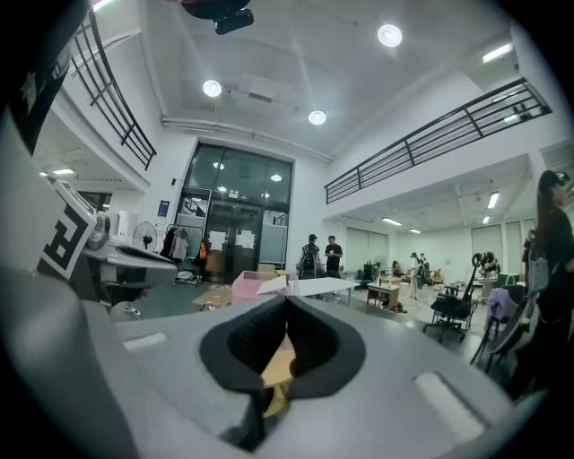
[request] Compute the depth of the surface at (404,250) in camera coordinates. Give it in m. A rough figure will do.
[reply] 4.93 m
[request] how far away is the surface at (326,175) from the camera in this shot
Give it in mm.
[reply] 4944 mm
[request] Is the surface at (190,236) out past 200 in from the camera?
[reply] Nope
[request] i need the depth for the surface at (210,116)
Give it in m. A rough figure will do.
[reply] 3.20 m
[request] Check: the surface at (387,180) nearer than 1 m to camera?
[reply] Nope
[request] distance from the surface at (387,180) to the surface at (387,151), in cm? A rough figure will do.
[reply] 87 cm
